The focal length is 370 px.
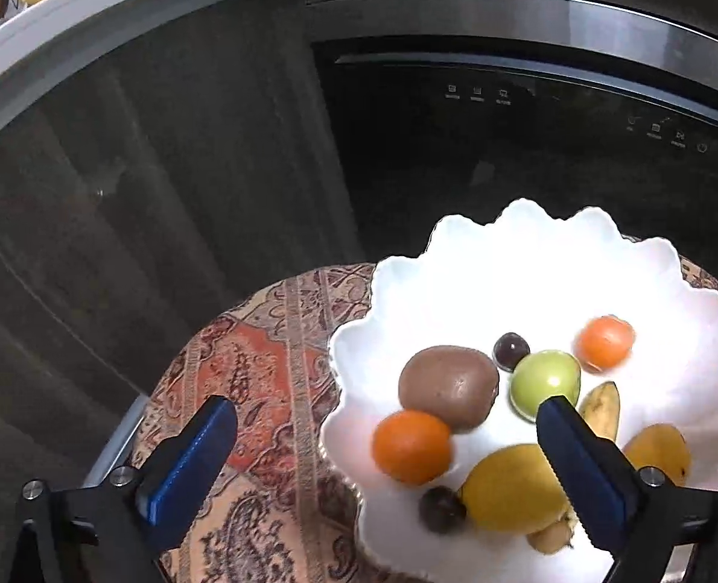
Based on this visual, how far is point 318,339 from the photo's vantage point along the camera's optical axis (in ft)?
1.02

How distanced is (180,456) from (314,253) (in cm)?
53.6

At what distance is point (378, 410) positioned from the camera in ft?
0.74

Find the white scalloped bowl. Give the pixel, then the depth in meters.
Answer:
(687, 301), 0.192 meters

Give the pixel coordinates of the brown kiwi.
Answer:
(447, 386)

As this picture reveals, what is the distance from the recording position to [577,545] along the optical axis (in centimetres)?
15.9

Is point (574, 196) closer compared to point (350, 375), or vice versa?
point (350, 375)

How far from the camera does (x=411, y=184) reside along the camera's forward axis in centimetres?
48.4

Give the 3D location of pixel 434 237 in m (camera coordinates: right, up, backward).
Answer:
(0.055, 0.040, -0.266)

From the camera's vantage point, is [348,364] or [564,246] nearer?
[348,364]

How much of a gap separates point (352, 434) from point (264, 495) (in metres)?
0.10

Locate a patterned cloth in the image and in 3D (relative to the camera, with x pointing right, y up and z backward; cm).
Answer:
[271,367], at (-7.4, -6.3, -30.2)

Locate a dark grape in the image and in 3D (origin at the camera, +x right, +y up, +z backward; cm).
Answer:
(441, 510), at (4.3, -11.9, -17.4)

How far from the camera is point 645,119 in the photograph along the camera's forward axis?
0.25 m

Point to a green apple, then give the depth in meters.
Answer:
(545, 383), 0.195 meters

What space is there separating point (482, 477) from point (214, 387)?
231mm

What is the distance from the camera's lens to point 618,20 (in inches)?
7.67

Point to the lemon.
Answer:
(512, 488)

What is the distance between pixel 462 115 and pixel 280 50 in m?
0.24

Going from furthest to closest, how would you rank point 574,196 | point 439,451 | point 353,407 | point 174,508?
point 574,196
point 353,407
point 439,451
point 174,508

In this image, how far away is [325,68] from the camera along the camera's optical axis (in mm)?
399

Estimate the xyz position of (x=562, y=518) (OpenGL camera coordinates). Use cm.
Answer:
(11.3, -13.1, -16.0)

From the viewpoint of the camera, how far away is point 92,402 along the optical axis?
309 mm
